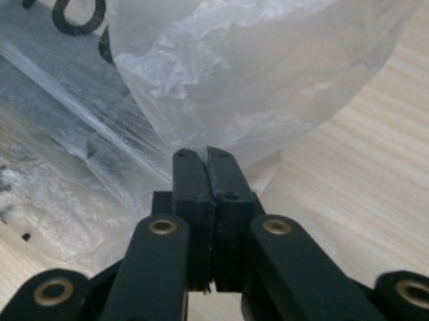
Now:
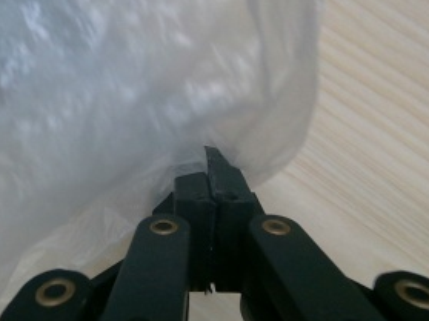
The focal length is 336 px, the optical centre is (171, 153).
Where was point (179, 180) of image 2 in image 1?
on the gripper
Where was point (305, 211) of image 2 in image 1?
hidden
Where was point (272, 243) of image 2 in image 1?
on the gripper
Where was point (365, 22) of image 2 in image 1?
out of view
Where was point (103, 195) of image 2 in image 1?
hidden
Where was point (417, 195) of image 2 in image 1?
out of view
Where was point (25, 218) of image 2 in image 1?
hidden
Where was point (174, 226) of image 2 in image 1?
on the gripper
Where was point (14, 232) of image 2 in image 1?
hidden
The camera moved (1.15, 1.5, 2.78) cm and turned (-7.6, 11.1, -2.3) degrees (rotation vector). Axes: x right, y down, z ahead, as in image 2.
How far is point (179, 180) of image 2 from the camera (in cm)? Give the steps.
In image 1: it moves with the camera, so can't triangulate
Depth by eye: about 8.8 cm
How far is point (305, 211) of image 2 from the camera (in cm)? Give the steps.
In image 1: hidden, so can't triangulate
Depth by eye: about 14.2 cm
